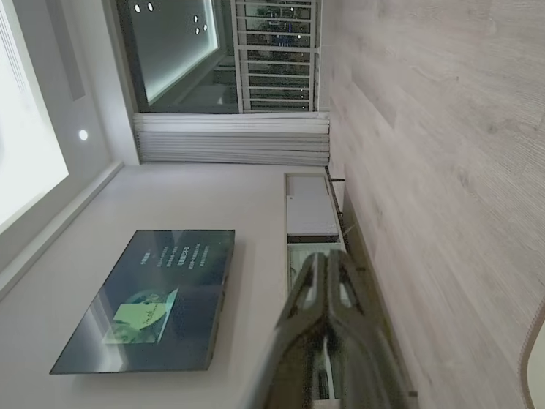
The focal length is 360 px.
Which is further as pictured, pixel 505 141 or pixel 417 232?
pixel 417 232

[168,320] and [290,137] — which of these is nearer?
[168,320]

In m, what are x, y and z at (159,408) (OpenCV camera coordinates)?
(-0.475, 0.869, 1.622)

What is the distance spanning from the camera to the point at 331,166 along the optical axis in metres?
3.819

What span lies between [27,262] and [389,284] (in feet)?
7.744

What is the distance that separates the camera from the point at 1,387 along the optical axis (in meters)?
1.783

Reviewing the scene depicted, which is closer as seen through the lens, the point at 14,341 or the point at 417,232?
the point at 417,232

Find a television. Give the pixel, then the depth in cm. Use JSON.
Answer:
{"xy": [149, 299], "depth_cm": 209.3}

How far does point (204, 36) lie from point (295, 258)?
3230mm

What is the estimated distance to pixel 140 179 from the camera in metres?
3.816

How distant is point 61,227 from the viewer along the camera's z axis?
304.1 centimetres

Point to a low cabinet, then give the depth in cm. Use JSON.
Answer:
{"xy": [311, 208], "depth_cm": 246.8}

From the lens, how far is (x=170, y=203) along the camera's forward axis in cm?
332.9

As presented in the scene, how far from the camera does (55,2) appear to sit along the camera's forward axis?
367.3 centimetres

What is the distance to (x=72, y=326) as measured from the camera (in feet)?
6.851

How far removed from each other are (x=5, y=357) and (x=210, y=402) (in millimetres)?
1098

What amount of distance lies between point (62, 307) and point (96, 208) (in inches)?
48.71

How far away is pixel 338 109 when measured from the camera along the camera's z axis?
3369 millimetres

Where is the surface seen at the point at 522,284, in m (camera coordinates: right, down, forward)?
(0.532, 0.173, 0.710)
